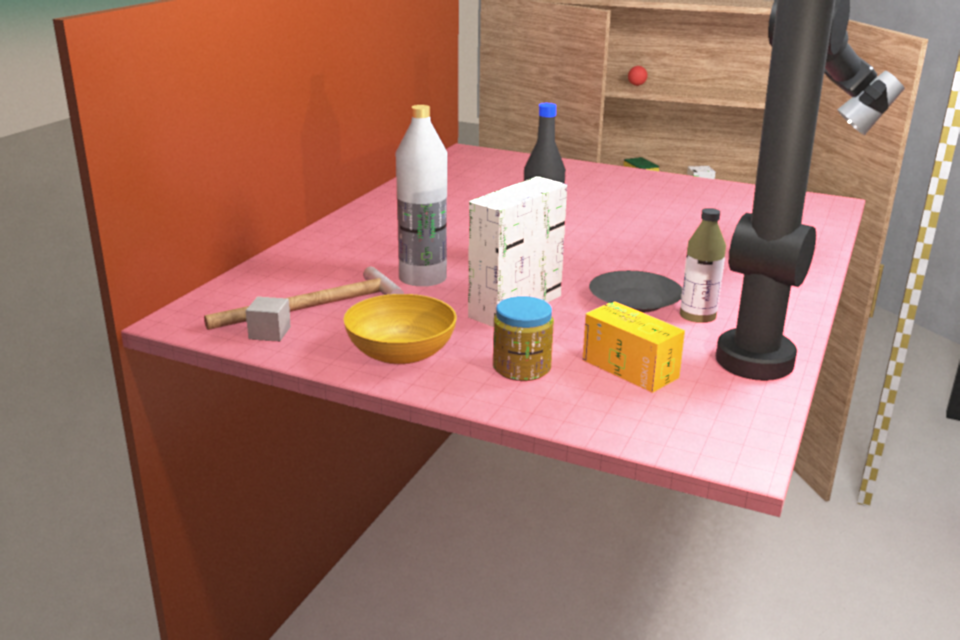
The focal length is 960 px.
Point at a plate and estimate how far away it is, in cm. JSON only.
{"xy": [636, 289], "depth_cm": 170.0}
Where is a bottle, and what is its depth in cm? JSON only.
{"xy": [703, 270], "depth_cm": 154.9}
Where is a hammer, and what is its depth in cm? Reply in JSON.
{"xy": [315, 298], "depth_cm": 160.9}
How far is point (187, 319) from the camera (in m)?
1.57
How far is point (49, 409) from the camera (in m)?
3.02
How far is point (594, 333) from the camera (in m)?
1.43
